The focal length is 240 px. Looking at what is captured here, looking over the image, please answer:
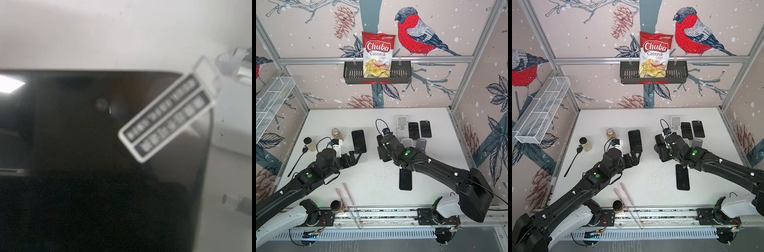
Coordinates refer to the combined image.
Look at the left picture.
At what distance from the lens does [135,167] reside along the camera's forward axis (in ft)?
0.219

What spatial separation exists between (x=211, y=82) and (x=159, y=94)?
13mm

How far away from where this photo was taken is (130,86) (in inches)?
2.50

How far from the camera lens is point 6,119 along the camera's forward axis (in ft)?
0.190

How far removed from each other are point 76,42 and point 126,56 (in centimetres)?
6.6

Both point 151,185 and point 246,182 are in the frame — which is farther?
point 246,182

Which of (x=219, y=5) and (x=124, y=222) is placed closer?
(x=124, y=222)

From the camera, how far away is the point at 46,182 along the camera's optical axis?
0.063 meters

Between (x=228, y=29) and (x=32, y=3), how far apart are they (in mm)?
261

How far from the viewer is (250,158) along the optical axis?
289 mm

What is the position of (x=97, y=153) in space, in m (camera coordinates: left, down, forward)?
(0.008, 0.007, 0.064)

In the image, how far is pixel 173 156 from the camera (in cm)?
6.8

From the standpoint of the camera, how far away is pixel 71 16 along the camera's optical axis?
0.330 meters

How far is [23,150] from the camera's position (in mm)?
60

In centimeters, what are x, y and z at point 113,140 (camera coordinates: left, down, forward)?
(0.4, 0.3, 6.4)

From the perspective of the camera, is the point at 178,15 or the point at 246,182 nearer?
the point at 246,182
